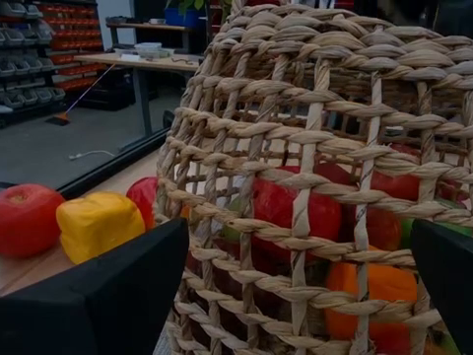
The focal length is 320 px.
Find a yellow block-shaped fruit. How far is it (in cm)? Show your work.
Location: (101, 221)
Opposite edges: (61, 238), (134, 205)
Size in pixels = sqrt((134 - 61)**2 + (238 - 205)**2) = 80 px
True size ~ 7.9 cm
Distance from the camera = focal length * true size / size in pixels = 320 * 7.9 / 80 = 31.6 cm
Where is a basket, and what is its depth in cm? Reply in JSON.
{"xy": [335, 57], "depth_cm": 13.9}
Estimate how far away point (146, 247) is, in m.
0.080
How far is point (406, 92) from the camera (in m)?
0.146
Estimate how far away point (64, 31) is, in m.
4.005
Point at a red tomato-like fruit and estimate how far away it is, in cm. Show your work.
Location: (17, 225)
Opposite edges: (13, 256), (24, 184)
Size in pixels = sqrt((24 - 13)**2 + (256 - 184)**2) = 73 px
True size ~ 7.5 cm
Distance from the camera = focal length * true size / size in pixels = 320 * 7.5 / 73 = 32.9 cm
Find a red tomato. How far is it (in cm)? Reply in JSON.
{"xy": [142, 191], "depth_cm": 37.3}
